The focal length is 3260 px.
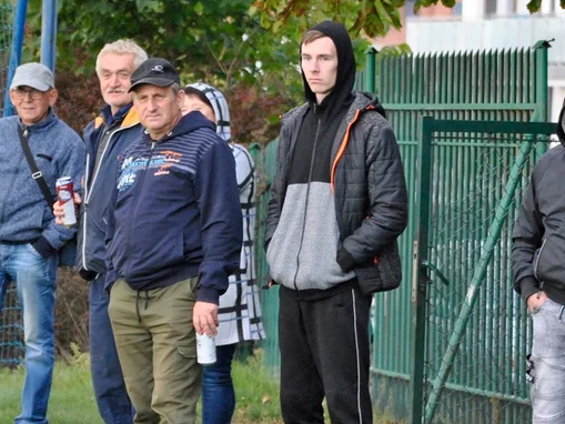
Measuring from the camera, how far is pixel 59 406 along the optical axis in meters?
20.6

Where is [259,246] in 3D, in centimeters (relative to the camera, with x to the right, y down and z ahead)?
(-18, 27, 2481)

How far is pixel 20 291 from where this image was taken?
1803 centimetres

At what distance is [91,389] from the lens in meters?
22.0

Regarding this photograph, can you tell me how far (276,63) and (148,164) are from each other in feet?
54.8

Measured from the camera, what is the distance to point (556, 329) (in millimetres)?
12572

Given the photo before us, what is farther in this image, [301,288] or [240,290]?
[240,290]

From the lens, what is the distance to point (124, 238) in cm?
1416

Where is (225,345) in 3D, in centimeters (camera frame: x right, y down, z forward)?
(-28, 67, 1626)

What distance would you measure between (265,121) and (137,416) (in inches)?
597

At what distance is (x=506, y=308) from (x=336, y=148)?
4474 millimetres

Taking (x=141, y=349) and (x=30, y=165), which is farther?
(x=30, y=165)

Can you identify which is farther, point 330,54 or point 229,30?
point 229,30

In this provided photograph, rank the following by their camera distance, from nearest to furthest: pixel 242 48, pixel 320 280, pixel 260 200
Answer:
pixel 320 280
pixel 260 200
pixel 242 48

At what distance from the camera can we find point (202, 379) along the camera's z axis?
15.4 meters

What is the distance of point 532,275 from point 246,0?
1671 centimetres

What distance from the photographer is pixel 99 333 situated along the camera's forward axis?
15805 millimetres

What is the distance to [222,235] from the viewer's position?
546 inches

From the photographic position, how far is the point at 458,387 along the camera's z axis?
18174 millimetres

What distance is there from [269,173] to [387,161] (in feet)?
38.0

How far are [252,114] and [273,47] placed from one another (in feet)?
3.94

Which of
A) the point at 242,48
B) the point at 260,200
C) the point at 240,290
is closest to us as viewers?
the point at 240,290

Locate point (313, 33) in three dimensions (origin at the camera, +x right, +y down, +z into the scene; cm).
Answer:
(13, -73, 1341)
